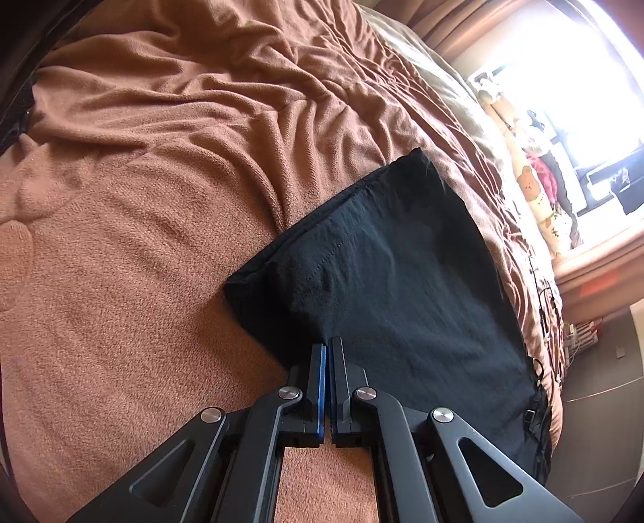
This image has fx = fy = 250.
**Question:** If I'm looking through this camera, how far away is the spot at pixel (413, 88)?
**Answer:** Close to 40.5 cm.

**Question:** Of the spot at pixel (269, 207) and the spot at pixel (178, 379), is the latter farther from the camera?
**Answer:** no

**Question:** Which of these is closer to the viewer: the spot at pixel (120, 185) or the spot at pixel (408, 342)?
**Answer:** It's the spot at pixel (120, 185).

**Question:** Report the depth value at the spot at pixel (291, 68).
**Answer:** Depth: 18.4 cm.

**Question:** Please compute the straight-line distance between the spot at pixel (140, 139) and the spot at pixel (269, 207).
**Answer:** The distance is about 9.5 cm.

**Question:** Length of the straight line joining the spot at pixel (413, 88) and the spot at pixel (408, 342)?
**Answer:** Somewhere around 54.7 cm.

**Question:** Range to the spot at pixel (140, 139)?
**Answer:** Looks like 9.9 cm.

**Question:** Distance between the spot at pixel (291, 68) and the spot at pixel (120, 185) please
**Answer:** Around 20.2 cm, point to point.

